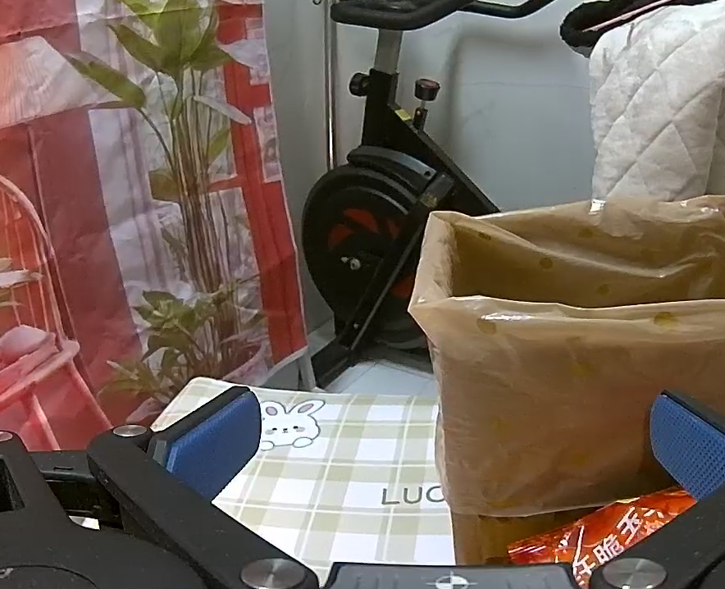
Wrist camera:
Estimate the camera's range to the surface at (611, 344).
A: 0.16 m
B: 0.52 m
C: 0.09 m
D: 0.29 m
D
What's the z-distance of the surface at (135, 549) from the camera?
A: 0.04 m
B: 0.07 m
C: 0.11 m
D: 0.17 m
B
Is the surface at (244, 270) nearer to the point the photo was taken from than the surface at (370, 57)?
A: No
B: Yes
B
What distance separates the surface at (312, 193) from the camera?
A: 0.86 m
B: 1.57 m
B
